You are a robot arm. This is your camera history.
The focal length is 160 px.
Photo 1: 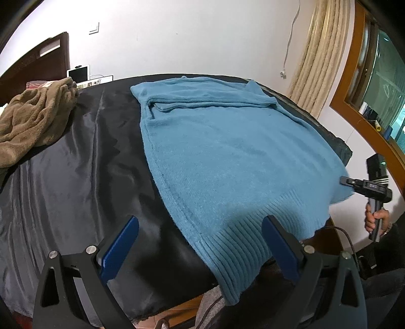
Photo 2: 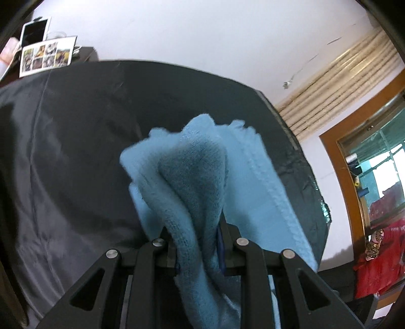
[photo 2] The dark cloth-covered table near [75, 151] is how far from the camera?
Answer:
It's about 16.4 centimetres away.
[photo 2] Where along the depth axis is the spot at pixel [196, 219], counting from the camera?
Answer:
9.7 centimetres.
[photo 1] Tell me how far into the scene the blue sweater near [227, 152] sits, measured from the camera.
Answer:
Estimated at 23.3 centimetres.
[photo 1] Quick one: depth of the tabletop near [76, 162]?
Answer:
18.4 centimetres or so.
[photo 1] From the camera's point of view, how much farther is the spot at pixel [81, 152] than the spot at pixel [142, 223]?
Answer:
Approximately 5.1 centimetres.
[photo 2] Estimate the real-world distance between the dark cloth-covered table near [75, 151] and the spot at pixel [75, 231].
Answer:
Close to 10.8 centimetres.
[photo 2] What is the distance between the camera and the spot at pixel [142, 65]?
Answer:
Roughly 31.2 centimetres from the viewpoint.
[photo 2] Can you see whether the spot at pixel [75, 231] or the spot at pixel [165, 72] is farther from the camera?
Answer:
the spot at pixel [165, 72]
